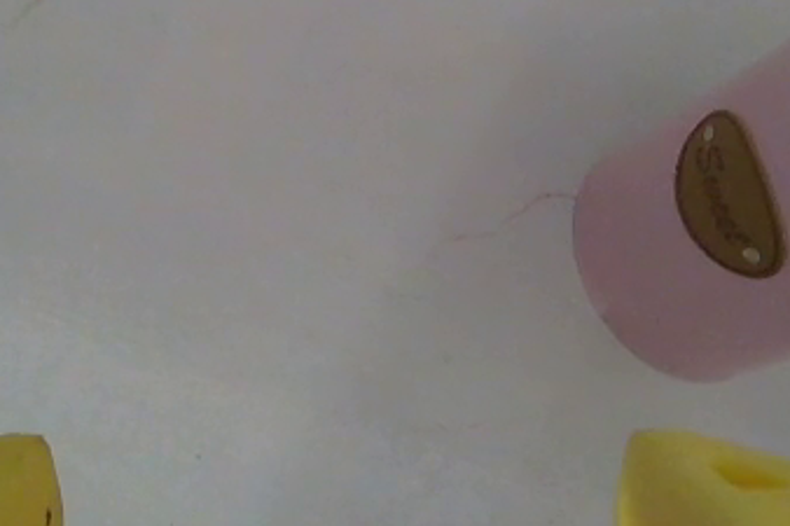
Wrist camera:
For this image, determine the depth of the brown oval label.
~30.4 cm
Quick one: depth of the pink cup?
~28.5 cm
Longest side of the brown oval label — how long?
~5.4 cm
